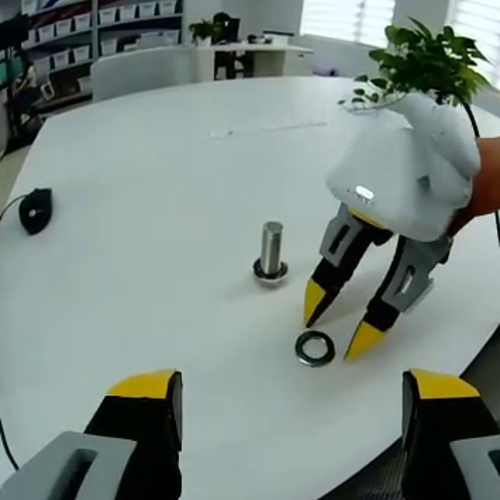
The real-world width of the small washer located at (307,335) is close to 3 cm.
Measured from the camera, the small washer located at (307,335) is 26 cm away.
